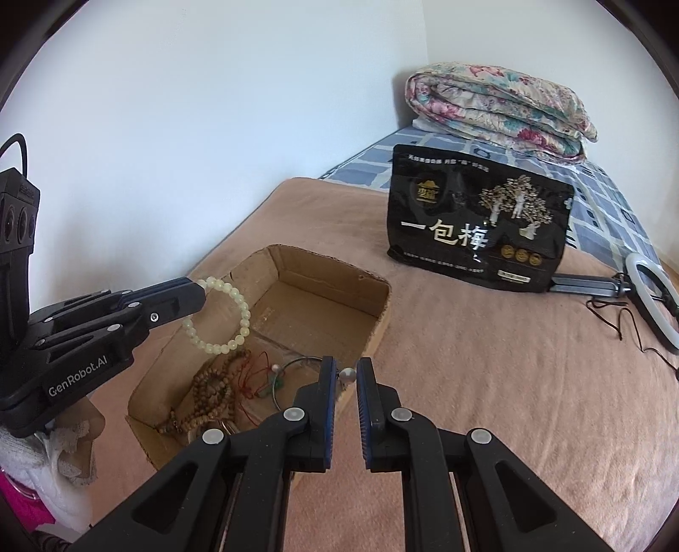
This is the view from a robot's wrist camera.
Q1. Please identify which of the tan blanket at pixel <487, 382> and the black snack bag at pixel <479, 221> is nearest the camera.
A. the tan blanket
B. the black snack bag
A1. A. the tan blanket

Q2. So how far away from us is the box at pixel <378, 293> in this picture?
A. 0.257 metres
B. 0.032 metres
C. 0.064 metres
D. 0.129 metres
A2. A. 0.257 metres

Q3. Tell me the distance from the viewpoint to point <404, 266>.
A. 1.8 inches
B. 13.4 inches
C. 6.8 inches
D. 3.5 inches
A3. B. 13.4 inches

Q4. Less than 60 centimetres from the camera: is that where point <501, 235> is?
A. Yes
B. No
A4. A. Yes

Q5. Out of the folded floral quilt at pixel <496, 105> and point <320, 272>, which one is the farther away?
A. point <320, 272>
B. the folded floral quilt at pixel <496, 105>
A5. B. the folded floral quilt at pixel <496, 105>

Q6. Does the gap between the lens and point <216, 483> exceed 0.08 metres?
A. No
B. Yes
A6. A. No

